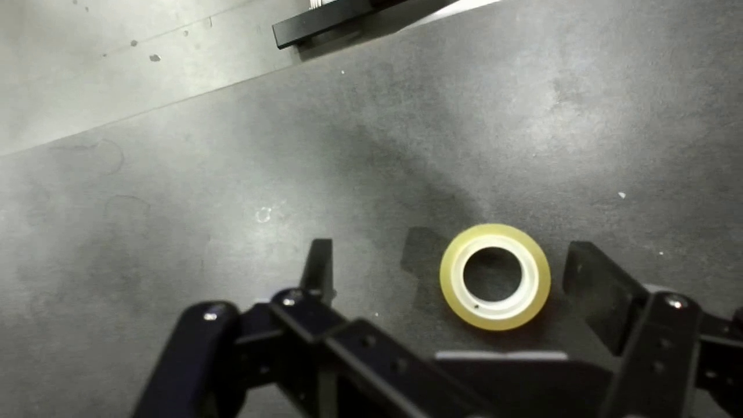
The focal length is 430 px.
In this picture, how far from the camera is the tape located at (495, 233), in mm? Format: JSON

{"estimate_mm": 186}

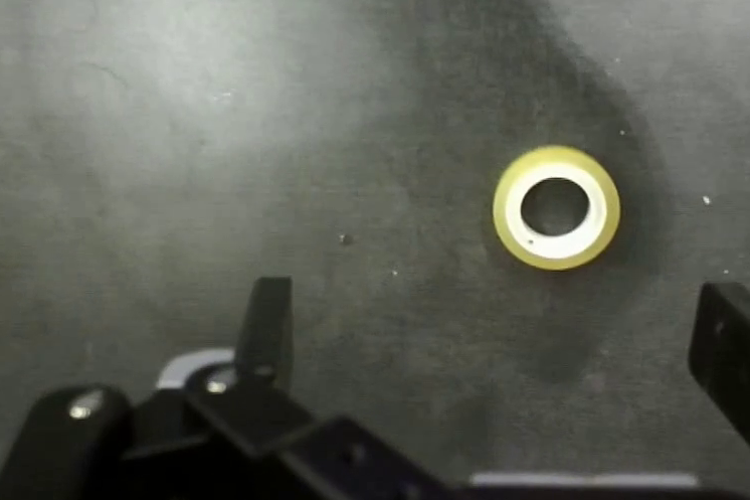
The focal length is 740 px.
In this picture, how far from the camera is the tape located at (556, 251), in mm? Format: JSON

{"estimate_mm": 282}

